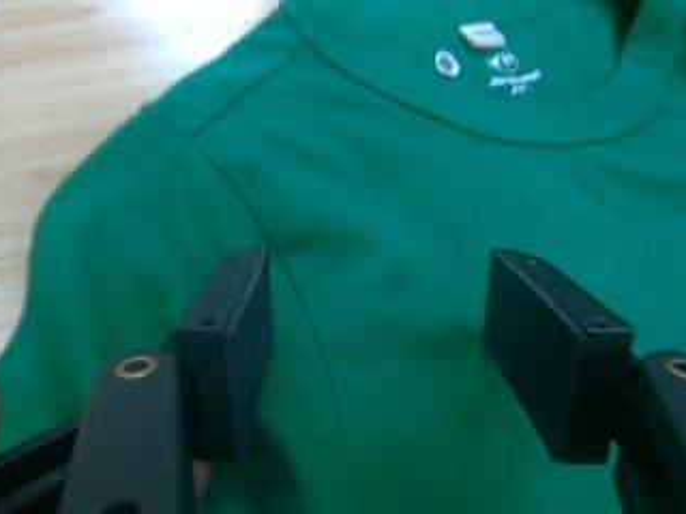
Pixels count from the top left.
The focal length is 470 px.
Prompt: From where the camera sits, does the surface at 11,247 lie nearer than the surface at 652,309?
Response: yes

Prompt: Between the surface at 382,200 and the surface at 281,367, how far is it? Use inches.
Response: 2.2 inches

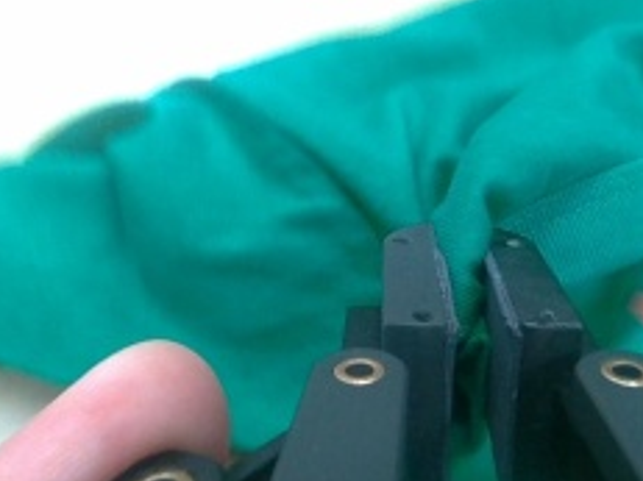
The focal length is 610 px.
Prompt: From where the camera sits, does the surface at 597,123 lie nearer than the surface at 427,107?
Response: yes

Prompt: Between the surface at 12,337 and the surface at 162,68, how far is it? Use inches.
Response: 4.1 inches

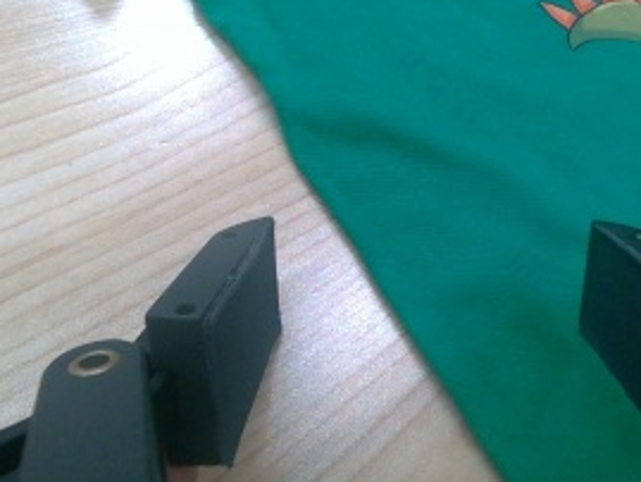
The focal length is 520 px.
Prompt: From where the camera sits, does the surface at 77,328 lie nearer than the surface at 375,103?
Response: yes

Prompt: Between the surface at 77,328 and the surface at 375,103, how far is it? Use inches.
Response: 3.4 inches

